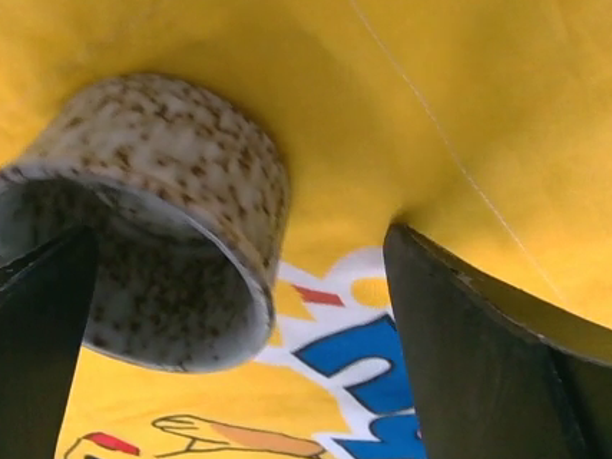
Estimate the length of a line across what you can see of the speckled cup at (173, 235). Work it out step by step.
Actual span ≈ 6.0 cm
Edge pixels: (40, 135), (273, 310)
Apparent span = √((273 − 40)² + (310 − 135)²) = 291 px
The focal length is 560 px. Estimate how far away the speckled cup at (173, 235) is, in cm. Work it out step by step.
Depth = focal length × actual span ÷ apparent span = 560 × 6.0 ÷ 291 = 11.5 cm
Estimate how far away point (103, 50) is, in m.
0.130
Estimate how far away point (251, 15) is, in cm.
11.5
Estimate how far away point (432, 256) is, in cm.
11.8
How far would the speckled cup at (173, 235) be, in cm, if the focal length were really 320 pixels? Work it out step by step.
Depth = focal length × actual span ÷ apparent span = 320 × 6.0 ÷ 291 = 6.6 cm
